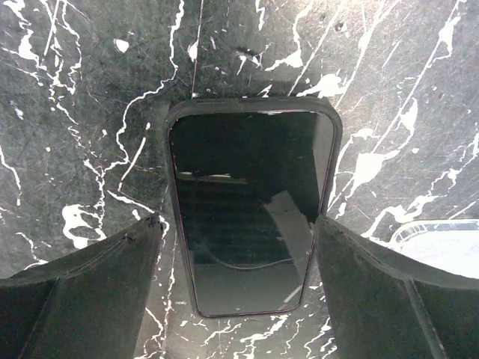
- By how much should the gripper move forward to bring its tips level with the matte black phone case at [254, 103]? Answer in cm. Reply in plain English.
- The remaining forward travel before the fingers are even with the matte black phone case at [254, 103] is 1.9 centimeters.
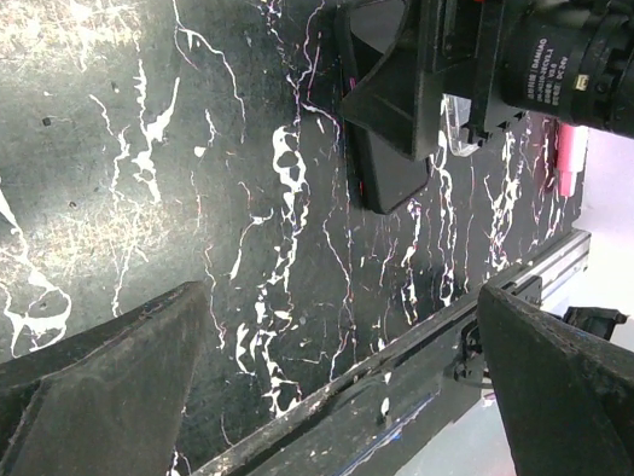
- By how much should the gripper move forward to bring its tips level with the phone case at [387, 179]? Answer in cm. Reply in plain English.
- The remaining forward travel before the fingers are even with the phone case at [387, 179] is 18.3 centimeters.
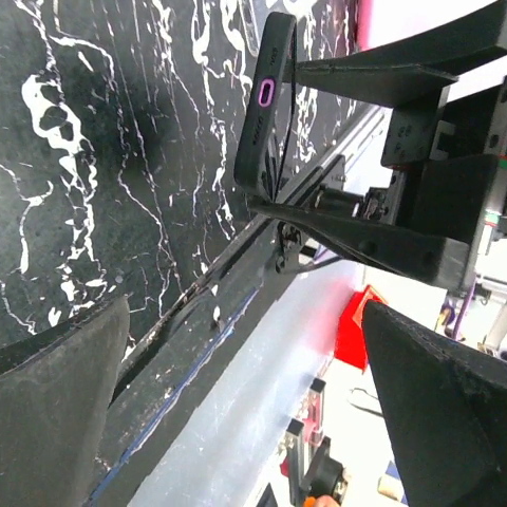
- By how much should the gripper move forward to bring its tips level with the phone case at [256, 148]? Answer in cm. Reply in plain English.
- The remaining forward travel before the fingers are even with the phone case at [256, 148] is 5.9 centimeters.
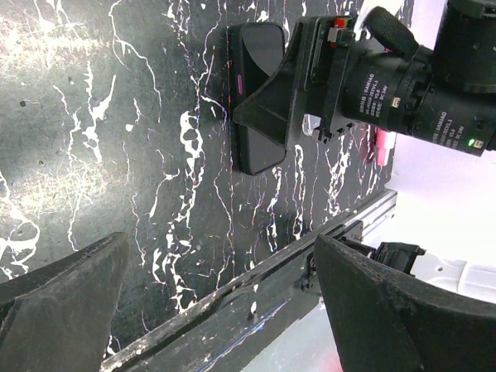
- By how much should the gripper move forward to bring its tips level with the metal rail at [239, 299]? Answer in cm. Reply in plain English.
- The remaining forward travel before the fingers are even with the metal rail at [239, 299] is 8.9 centimeters.
